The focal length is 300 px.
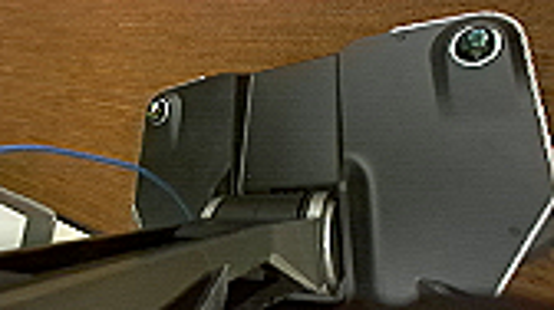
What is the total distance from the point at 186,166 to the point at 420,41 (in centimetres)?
42.5

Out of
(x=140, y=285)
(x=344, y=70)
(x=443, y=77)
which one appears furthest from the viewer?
(x=344, y=70)

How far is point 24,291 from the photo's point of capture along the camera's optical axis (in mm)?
100

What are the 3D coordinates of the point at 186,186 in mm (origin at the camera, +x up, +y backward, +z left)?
(-56, -534, 161)

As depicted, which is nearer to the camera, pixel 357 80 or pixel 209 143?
pixel 357 80

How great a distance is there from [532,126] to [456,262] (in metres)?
0.178

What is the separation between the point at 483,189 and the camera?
0.350 meters

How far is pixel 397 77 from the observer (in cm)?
41.3

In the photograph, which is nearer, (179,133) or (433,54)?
(433,54)

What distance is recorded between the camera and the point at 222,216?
14.81 inches

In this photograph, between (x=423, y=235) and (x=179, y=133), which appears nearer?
(x=423, y=235)

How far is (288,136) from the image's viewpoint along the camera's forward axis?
1.642ft

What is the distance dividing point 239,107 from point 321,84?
0.150 meters

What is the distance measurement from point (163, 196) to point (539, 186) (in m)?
0.552

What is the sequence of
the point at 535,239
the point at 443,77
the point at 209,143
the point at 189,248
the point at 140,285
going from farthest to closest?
the point at 209,143 → the point at 443,77 → the point at 535,239 → the point at 189,248 → the point at 140,285

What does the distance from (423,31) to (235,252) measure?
0.386 m

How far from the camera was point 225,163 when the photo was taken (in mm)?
506

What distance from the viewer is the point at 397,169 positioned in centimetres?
38.6

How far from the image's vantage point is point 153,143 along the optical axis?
1.932 feet

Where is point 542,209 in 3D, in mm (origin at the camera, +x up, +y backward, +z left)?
(-59, -320, -286)

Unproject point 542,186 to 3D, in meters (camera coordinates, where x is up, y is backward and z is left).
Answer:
(-0.034, -0.325, -0.291)

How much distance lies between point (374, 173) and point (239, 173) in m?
0.226

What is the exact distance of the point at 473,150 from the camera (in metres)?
0.362
